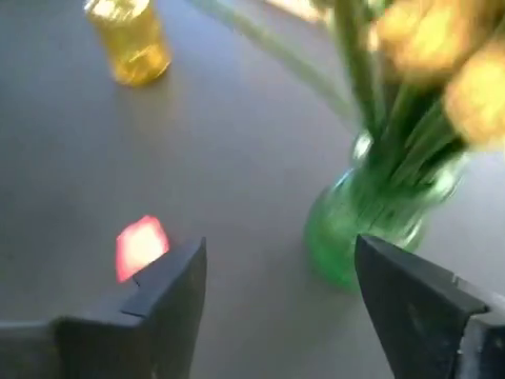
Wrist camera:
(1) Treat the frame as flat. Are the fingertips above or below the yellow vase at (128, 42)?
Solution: The fingertips appear below the yellow vase at (128, 42) in the frame.
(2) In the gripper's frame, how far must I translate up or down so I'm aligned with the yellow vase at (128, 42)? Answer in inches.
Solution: It's 2.8in up in the gripper's frame.
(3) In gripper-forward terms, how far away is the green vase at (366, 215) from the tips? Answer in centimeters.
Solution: The green vase at (366, 215): 7.5cm.
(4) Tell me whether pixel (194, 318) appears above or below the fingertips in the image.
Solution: In the image, pixel (194, 318) is below the fingertips.
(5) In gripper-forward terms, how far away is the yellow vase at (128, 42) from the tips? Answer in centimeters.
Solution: The yellow vase at (128, 42): 25.4cm.
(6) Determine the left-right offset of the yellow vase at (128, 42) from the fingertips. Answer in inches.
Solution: From here, 5.2in to the left.
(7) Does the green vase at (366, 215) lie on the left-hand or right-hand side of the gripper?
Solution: The answer is right.
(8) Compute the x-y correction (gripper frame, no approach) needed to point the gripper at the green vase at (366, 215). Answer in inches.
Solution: The gripper should go 1.9in to the right and 0.9in down.
